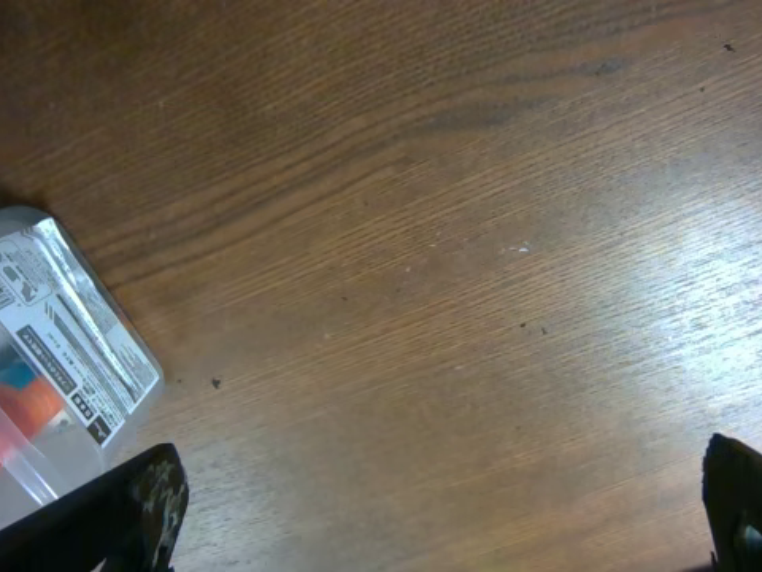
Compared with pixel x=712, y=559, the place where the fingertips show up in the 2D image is higher.
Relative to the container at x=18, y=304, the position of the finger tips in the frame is lower.
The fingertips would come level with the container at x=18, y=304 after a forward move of 10.3 centimetres.
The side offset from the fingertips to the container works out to 15.8 centimetres to the left.
